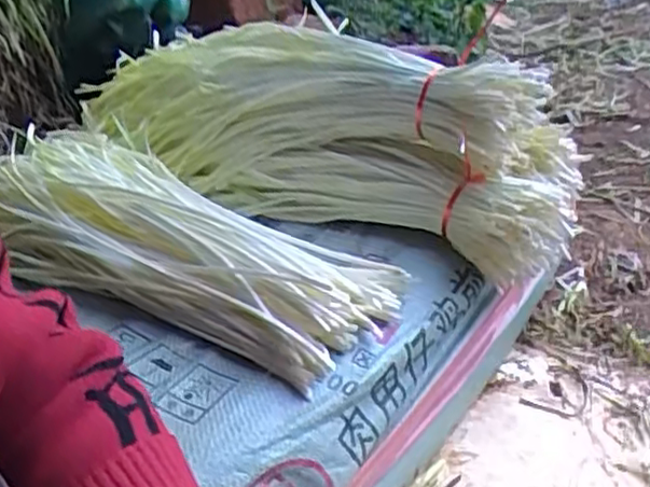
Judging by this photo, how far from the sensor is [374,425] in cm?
54.6

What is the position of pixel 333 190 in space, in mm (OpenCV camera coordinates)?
(8, -52, 701)

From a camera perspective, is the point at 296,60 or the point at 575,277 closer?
the point at 296,60

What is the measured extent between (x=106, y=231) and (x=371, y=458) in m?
0.296

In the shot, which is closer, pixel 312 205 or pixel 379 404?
pixel 379 404

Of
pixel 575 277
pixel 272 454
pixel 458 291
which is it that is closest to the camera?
pixel 272 454

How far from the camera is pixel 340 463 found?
0.515 metres

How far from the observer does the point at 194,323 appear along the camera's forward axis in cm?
56.9

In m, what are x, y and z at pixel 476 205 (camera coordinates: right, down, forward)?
(0.130, -0.033, 0.615)

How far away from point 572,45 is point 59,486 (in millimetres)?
1754

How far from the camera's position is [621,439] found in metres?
0.645

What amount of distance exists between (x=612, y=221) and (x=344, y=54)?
49.8cm

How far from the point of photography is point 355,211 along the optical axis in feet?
2.263

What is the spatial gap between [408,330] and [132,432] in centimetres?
28.7

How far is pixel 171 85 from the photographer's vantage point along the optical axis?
759mm

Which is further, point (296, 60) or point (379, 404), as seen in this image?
point (296, 60)

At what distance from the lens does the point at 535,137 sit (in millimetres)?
684

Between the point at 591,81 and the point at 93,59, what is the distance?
953mm

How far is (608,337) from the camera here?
2.513ft

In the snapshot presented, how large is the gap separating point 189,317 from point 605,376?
0.421 m

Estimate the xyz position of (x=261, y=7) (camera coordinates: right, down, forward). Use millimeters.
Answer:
(-123, -460, 1418)

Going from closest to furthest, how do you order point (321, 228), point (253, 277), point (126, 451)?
point (126, 451) < point (253, 277) < point (321, 228)

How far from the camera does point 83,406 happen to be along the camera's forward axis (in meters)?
0.330
